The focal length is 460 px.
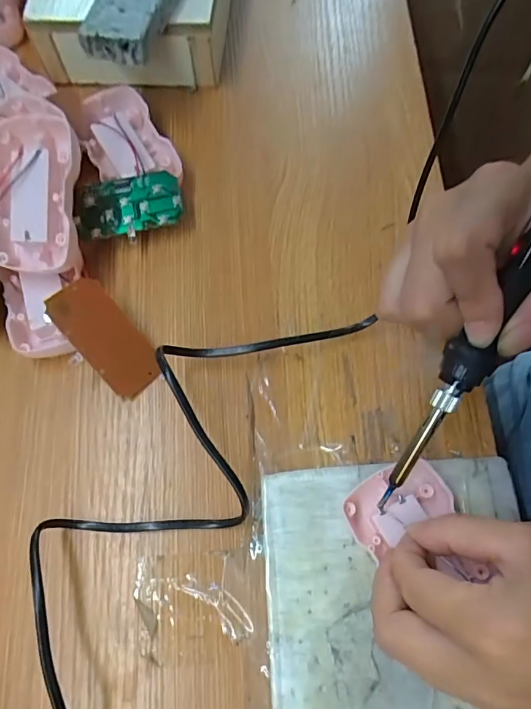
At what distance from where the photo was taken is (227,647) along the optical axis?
0.707ft

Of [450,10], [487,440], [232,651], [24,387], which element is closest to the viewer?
[232,651]

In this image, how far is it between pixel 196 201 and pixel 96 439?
0.596 ft

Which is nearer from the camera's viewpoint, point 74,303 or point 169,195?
point 74,303

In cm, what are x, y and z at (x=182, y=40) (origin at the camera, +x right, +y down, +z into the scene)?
(-5.8, -21.0, 38.8)

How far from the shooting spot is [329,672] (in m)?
0.204

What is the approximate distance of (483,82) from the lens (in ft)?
3.605

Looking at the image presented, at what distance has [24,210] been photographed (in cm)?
31.2

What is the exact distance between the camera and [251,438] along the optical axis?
275 millimetres

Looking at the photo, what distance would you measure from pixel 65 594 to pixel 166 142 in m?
0.305

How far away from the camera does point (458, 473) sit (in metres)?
0.252

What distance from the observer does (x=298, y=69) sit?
1.426 ft

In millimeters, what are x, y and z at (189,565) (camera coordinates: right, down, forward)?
(-42, 120, 239)

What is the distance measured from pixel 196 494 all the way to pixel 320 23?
0.398 m

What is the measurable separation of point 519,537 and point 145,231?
292 mm

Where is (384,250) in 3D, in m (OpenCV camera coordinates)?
(0.080, -0.062, 0.334)

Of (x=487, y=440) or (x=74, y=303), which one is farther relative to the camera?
(x=74, y=303)

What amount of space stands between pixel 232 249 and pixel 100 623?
251 mm

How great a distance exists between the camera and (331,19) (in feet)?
1.469

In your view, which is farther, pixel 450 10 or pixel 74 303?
pixel 450 10

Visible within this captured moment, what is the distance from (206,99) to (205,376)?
233 mm

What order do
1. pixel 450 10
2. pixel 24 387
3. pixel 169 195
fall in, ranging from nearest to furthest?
pixel 24 387 < pixel 169 195 < pixel 450 10

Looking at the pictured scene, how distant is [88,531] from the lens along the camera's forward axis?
0.251 meters
